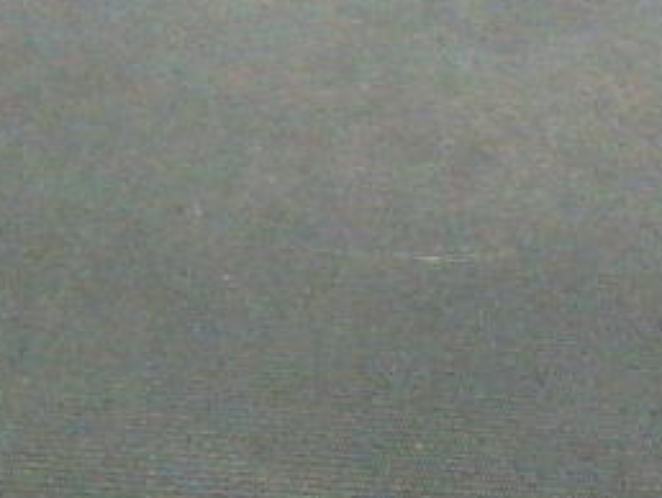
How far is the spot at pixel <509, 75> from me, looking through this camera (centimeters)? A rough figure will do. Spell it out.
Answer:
Forty-five centimetres.
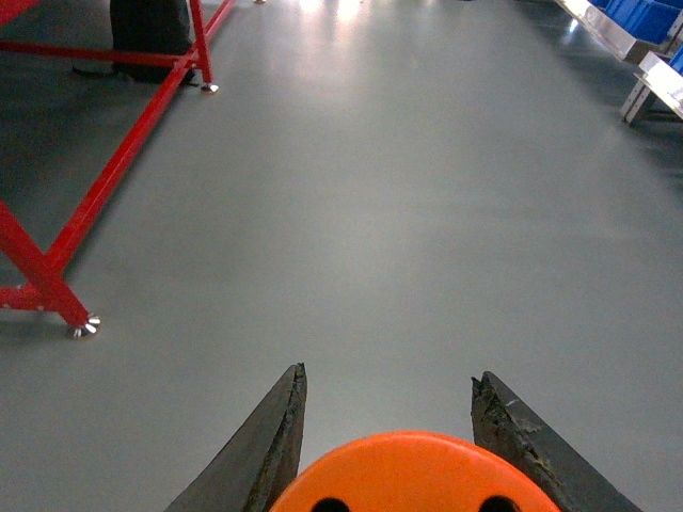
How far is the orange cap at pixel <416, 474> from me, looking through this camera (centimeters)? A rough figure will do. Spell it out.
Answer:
Six centimetres.
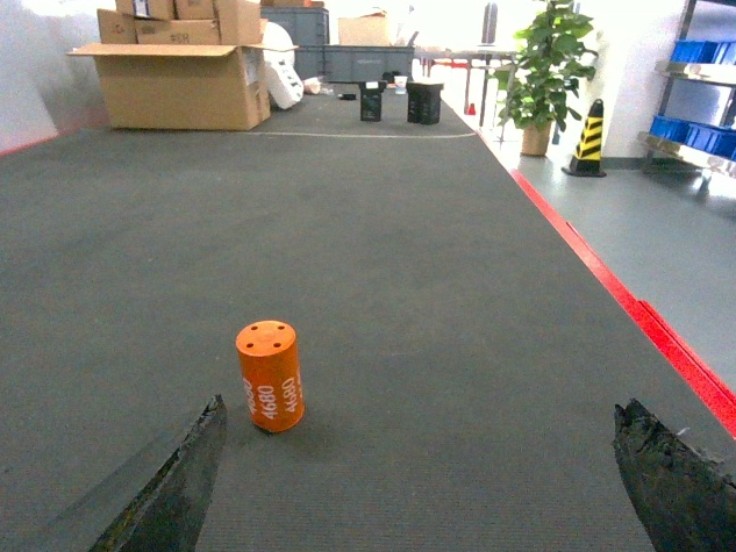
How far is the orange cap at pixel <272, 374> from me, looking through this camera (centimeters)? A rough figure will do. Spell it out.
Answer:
Thirty-four centimetres.
